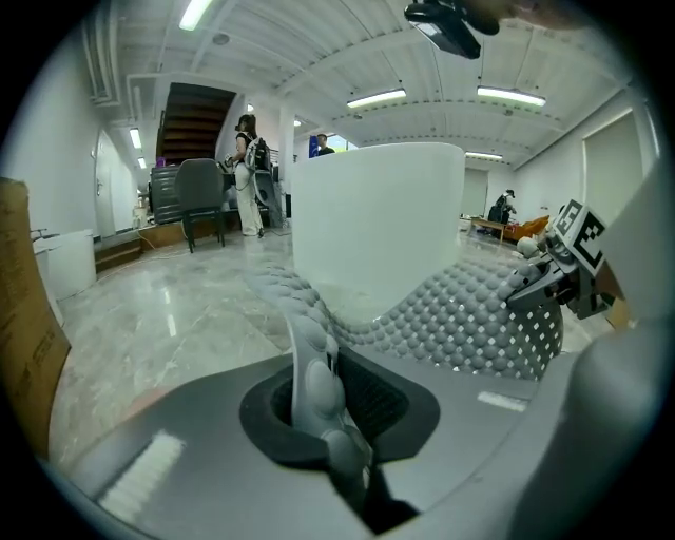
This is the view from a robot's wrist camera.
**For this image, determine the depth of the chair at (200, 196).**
It's about 107.5 centimeters away.

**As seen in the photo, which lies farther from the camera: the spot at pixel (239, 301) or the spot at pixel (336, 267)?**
The spot at pixel (336, 267).

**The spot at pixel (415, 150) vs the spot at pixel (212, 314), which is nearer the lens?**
I'd say the spot at pixel (415, 150).

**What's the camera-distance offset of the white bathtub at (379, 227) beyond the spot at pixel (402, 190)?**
Estimated 8.8 centimeters.

